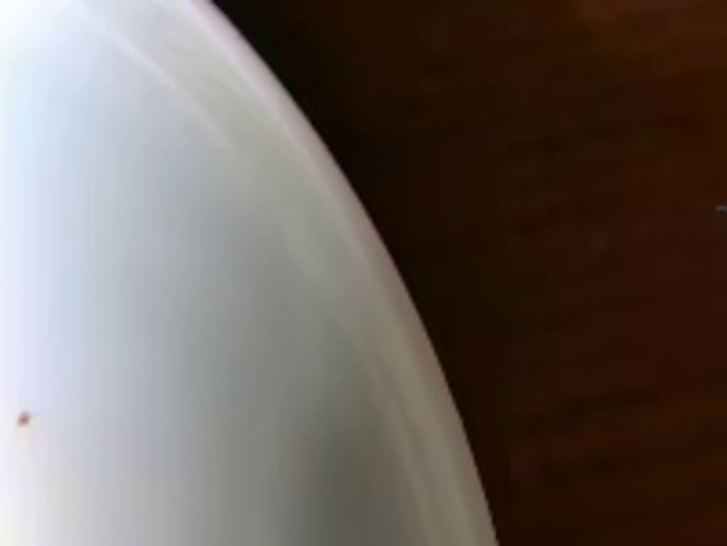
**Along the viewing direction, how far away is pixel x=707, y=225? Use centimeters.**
12.6 centimeters

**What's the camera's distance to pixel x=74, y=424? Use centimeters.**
12.0 centimeters

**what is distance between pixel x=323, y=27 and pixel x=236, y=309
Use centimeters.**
4.1 centimeters

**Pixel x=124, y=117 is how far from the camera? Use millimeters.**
112 millimeters

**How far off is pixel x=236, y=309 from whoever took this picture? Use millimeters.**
111 millimeters

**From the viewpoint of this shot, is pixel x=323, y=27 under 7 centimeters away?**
No

